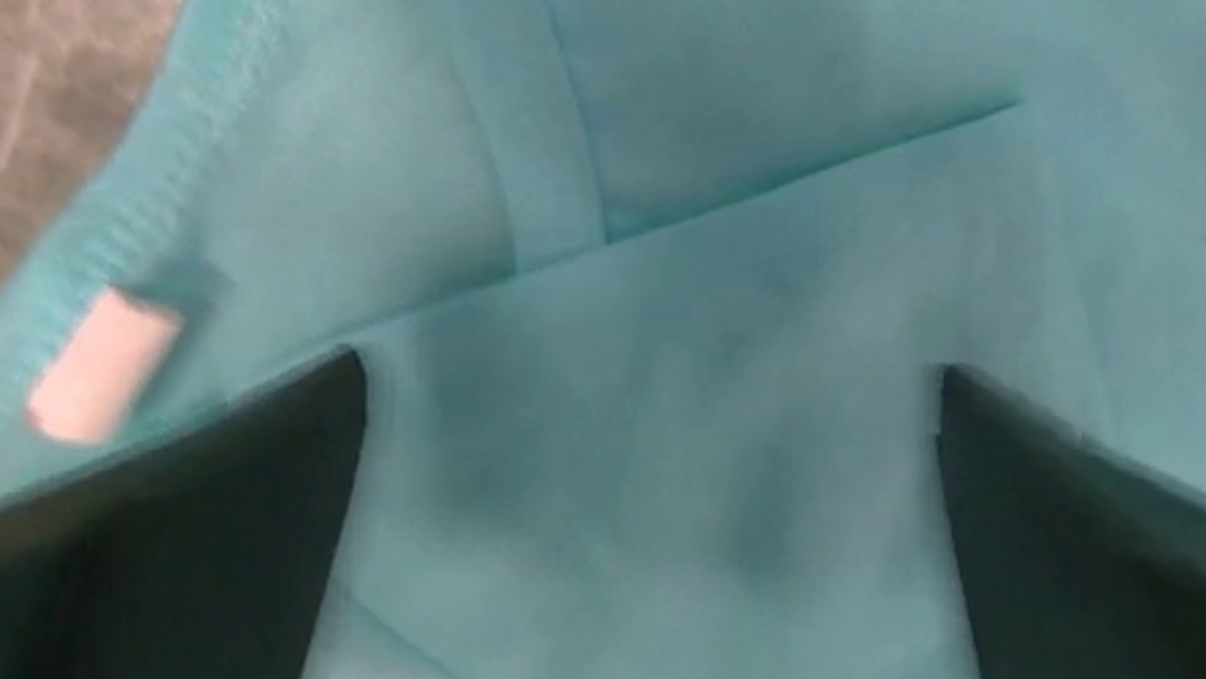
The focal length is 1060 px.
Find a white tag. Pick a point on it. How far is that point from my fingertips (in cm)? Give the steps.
Where the fingertips would meet: at (646, 387), depth: about 14.9 cm
White tag: at (82, 401), depth: about 16.1 cm
Ahead = object depth - fingertip depth = 16.1 - 14.9 = 1.2 cm
Right of the fingertips: about -8.7 cm
Down from the fingertips: about 0.4 cm
Distance = sqrt(ahead^2 + right^2 + down^2) = sqrt(1.2^2 + (-8.7)^2 + 0.4^2) = 8.8 cm
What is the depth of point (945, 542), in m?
0.20
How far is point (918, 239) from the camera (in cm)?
17.4
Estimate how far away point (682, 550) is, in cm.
19.6
